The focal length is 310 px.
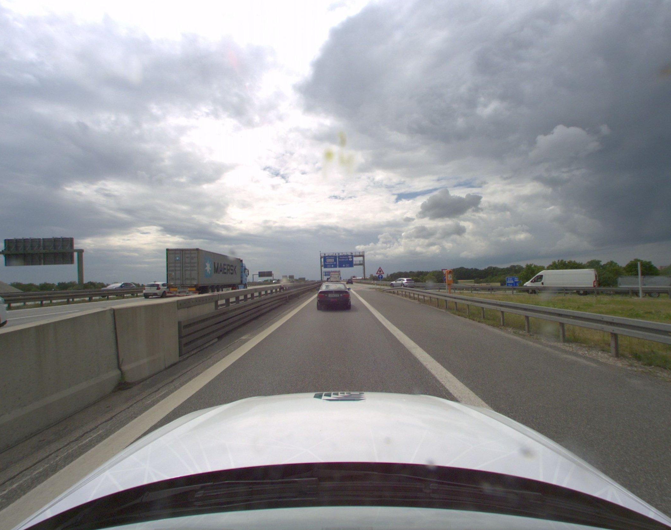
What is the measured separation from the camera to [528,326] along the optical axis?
879 centimetres

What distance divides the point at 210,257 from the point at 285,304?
37.4ft

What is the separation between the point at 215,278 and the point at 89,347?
24527 millimetres

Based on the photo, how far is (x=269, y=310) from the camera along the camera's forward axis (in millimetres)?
14675

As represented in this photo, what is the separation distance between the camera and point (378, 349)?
6.36 meters

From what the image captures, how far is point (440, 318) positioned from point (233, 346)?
24.7ft

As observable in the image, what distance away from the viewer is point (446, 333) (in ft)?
27.1

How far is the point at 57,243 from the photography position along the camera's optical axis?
1877 inches

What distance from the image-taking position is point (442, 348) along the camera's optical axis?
21.1 ft

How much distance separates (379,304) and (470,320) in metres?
7.04

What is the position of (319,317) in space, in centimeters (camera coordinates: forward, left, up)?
(1205, 62, -204)

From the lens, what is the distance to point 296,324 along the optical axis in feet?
33.4

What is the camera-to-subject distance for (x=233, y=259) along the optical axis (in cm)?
3283

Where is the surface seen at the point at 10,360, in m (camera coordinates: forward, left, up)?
(2.96, 3.17, -0.92)

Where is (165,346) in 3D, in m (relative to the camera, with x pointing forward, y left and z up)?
(5.31, 2.95, -1.40)

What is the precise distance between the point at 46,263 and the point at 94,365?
5976 centimetres

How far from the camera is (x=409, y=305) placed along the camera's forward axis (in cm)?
1660

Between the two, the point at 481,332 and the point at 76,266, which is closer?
the point at 481,332

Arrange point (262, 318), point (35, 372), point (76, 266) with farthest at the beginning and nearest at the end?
1. point (76, 266)
2. point (262, 318)
3. point (35, 372)

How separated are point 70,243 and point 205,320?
55.8m

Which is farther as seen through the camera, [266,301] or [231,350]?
[266,301]

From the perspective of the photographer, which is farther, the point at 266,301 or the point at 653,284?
the point at 653,284

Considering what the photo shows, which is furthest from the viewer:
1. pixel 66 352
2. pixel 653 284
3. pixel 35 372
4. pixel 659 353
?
pixel 653 284
